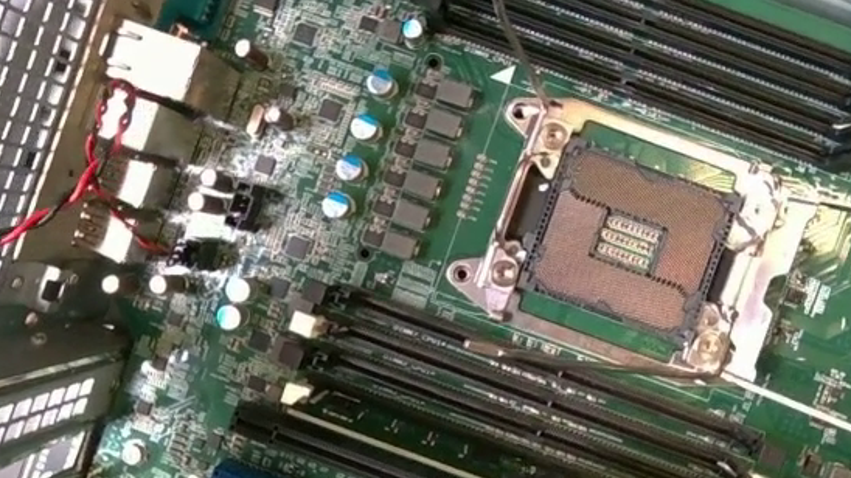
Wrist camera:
the CPU socket at pixel (657, 252) physical width ... 86 millimetres
